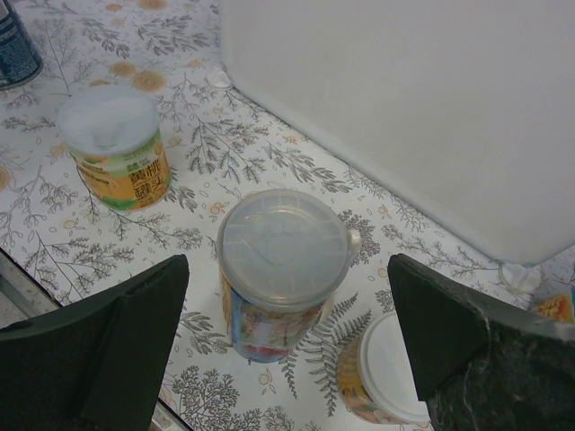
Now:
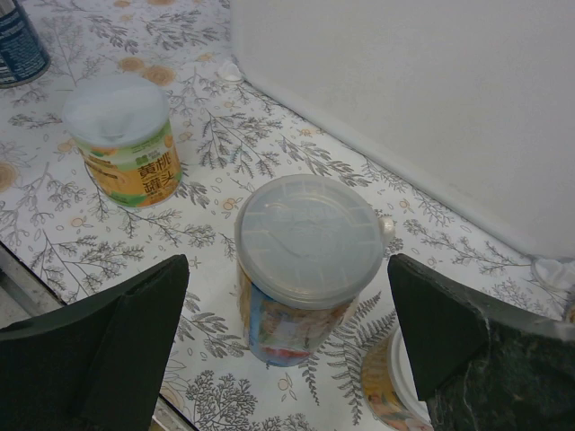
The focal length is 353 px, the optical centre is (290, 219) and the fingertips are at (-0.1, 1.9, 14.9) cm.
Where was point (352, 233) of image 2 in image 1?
[322, 244]
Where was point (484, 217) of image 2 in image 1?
[457, 224]
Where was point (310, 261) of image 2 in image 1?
[283, 269]
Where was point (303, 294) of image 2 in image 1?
[276, 299]
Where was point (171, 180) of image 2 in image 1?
[160, 184]
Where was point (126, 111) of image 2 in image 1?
[118, 121]
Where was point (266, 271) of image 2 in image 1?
[244, 278]
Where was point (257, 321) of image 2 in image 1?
[238, 321]
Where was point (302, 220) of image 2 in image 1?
[277, 232]
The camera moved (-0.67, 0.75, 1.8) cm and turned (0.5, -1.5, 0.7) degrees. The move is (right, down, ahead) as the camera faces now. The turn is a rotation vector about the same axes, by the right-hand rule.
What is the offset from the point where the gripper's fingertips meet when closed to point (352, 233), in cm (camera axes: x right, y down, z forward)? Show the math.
Match in image 1: (322, 244)
Lens distortion: small
Corrected for the turn = (322, 244) rotated by (-0.5, 1.5, -0.7) degrees = (332, 247)
Disparity in x = 332 - 352 = -20 px
Pixels from centre = 332 - 290 = 42 px
Depth = (focal length * move right - pixels from centre * move ahead) / disparity = (353 * (-0.67) - 42 * 1.8) / (-20) = (-236.51 - 75.6) / (-20) = -312.11 / (-20) = 15.6 cm
Right of the camera = (x - centre x) * depth / focal length = (352 - 290) * 15.6 / 353 = 2.7 cm
Down from the camera = (y - centre y) * depth / focal length = (233 - 219) * 15.6 / 353 = 0.6 cm
Offset = (right, down, depth) - fingertips = (2.7, 0.6, 15.6) - (-0.1, 1.9, 14.9) = (2.8, -1.3, 0.7) cm
Between the fingers? maybe
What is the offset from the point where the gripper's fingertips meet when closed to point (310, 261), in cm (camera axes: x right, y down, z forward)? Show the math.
Match in image 1: (283, 269)
Lens distortion: small
Corrected for the turn = (283, 269) rotated by (-0.5, 1.5, -0.7) degrees = (293, 272)
Disparity in x = 293 - 310 = -17 px
Pixels from centre = 293 - 290 = 3 px
Depth = (focal length * move right - pixels from centre * move ahead) / disparity = (353 * (-0.67) - 3 * 1.8) / (-17) = (-236.51 - 5.4) / (-17) = -241.91 / (-17) = 14.2 cm
Right of the camera = (x - centre x) * depth / focal length = (310 - 290) * 14.2 / 353 = 0.8 cm
Down from the camera = (y - centre y) * depth / focal length = (261 - 219) * 14.2 / 353 = 1.7 cm
Offset = (right, down, depth) - fingertips = (0.8, 1.7, 14.2) - (-0.1, 1.9, 14.9) = (0.9, -0.2, -0.7) cm
Between the fingers? yes
